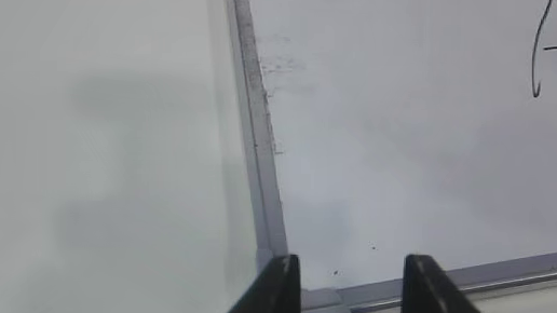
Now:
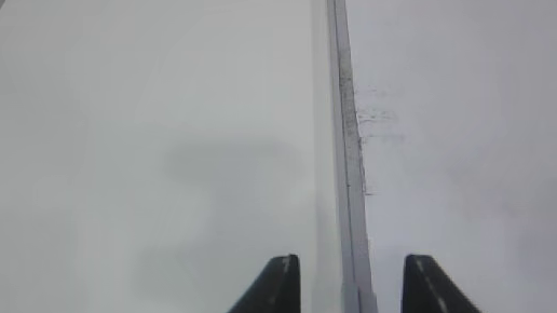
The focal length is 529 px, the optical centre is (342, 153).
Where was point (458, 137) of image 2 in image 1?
[368, 84]
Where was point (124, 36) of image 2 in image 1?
out of view
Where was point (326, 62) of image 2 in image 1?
[222, 5]
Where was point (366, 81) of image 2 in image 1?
[268, 26]
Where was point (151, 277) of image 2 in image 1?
[38, 267]
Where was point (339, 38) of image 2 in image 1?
out of view
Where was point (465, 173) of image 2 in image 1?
[378, 121]
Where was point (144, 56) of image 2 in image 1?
[4, 7]
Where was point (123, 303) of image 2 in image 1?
[8, 299]
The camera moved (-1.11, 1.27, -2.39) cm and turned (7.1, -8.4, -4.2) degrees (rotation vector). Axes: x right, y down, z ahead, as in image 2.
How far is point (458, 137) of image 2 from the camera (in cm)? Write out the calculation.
Match in image 1: (368, 84)
Lens distortion: small
Corrected for the turn = (368, 84) rotated by (-7.1, 8.4, 4.2) degrees = (449, 154)
Parallax in y = 154 - 137 = 17 px
Pixels from centre = 154 - 153 = 1 px
Depth = (focal length * move down - pixels from centre * move ahead) / parallax = (529 * 1.27 - 1 * (-2.39)) / 17 = (671.83 - (-2.39)) / 17 = 674.22 / 17 = 39.7 cm
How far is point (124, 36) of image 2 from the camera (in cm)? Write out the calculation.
Match in image 1: out of view, so can't triangulate
Estimated depth ~ 49.4 cm
